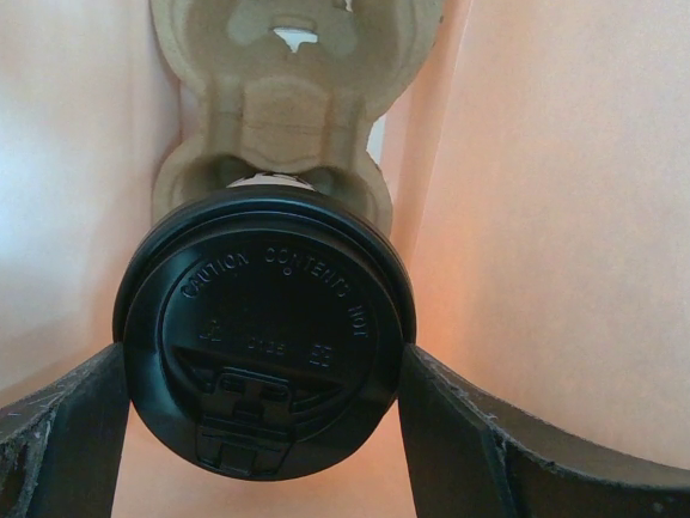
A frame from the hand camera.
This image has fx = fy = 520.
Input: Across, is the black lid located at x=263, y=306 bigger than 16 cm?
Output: No.
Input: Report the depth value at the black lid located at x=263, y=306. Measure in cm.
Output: Roughly 13.7 cm.
